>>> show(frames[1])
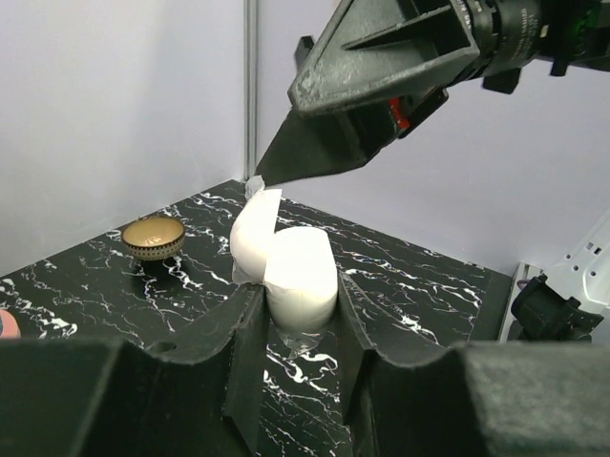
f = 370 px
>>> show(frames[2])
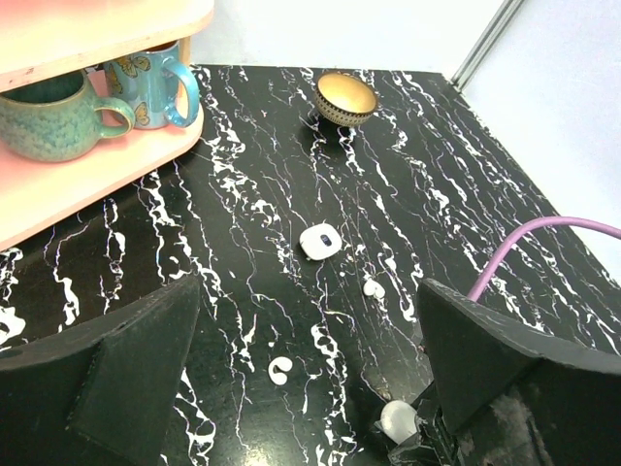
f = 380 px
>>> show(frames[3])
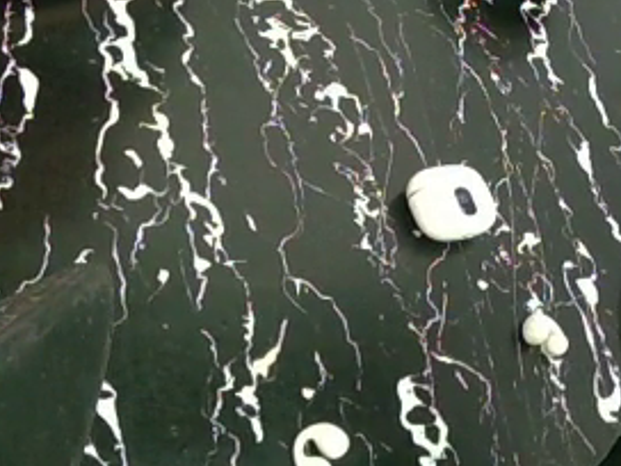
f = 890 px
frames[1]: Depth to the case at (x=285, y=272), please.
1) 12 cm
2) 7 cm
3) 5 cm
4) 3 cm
1

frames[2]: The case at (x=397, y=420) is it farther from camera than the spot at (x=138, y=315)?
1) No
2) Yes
2

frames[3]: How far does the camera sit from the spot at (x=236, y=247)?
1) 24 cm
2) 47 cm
2

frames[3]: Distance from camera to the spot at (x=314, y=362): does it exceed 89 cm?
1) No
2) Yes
1

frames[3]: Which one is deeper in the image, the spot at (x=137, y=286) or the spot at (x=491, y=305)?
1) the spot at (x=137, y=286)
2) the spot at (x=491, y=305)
2

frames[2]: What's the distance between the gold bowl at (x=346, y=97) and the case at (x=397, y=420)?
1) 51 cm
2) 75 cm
1

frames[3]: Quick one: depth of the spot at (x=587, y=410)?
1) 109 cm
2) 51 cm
2

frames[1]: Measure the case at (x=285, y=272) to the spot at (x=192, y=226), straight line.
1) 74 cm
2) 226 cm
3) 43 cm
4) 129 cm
1

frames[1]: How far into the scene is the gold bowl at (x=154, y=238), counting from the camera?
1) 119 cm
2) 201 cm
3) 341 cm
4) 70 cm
4

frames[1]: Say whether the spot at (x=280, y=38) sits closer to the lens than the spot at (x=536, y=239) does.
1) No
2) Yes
1

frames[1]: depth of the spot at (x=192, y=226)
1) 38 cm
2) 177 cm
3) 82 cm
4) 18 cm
3

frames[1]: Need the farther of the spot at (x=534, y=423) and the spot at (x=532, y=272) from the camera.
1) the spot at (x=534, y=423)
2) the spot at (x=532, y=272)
2

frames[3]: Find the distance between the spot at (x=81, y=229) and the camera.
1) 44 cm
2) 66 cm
1

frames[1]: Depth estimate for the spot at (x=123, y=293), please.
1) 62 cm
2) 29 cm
1

